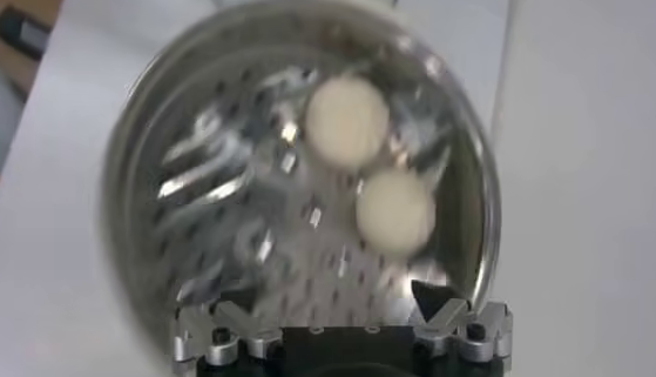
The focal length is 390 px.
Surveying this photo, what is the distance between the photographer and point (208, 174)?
296mm

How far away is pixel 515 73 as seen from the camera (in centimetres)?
62.9

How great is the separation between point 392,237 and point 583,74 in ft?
1.84

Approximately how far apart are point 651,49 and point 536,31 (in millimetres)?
277

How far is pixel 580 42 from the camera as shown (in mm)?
678

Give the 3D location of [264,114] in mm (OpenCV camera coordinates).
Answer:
(-50, -57, 302)

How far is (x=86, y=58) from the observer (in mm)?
427

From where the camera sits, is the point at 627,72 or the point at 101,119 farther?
the point at 627,72

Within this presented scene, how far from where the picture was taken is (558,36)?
663 mm

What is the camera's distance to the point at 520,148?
0.60 m

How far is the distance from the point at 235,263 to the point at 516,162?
47.4 cm

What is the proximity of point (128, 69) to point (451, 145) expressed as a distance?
0.36m

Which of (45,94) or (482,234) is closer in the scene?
(482,234)

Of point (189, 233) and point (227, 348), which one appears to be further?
point (189, 233)

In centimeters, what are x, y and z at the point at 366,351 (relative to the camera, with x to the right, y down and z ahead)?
(1.5, 6.4, 14.9)

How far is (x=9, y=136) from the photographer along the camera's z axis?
81.6 centimetres

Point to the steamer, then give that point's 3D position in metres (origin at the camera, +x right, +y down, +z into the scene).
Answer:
(144, 156), at (-0.127, -0.022, 0.265)

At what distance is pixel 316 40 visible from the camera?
0.29m
